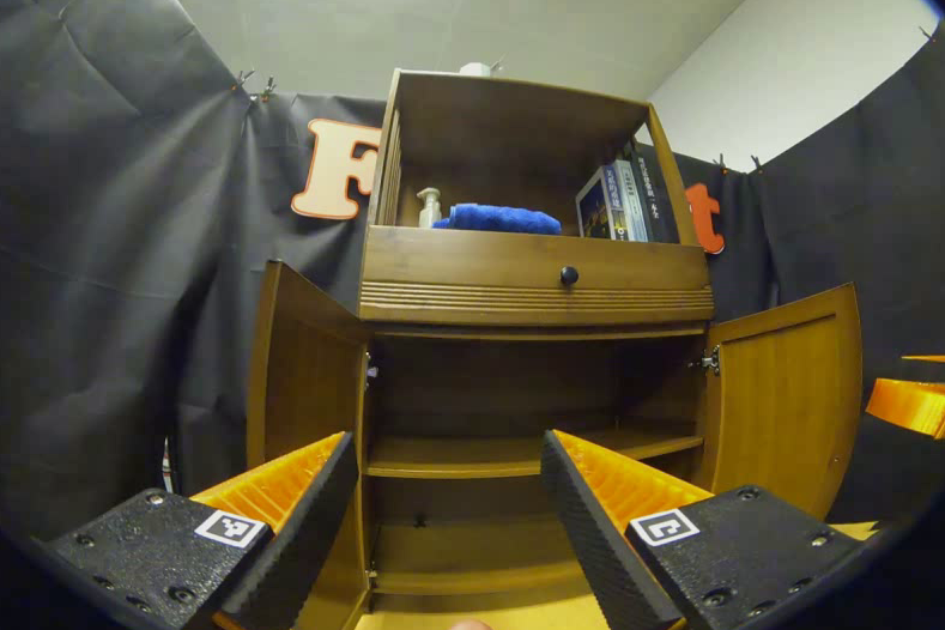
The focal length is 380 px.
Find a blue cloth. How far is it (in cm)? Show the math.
Position in the image: (485, 218)
Edges: (450, 215), (559, 222)
Apparent size = √((559 − 450)² + (222 − 215)²) = 109 px
Real size ≈ 17.1 cm
Distance = focal length × real size / apparent size = 380 × 17.1 / 109 = 59.6 cm
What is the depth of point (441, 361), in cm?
77.7
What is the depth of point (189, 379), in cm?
59.0
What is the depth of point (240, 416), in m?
0.664
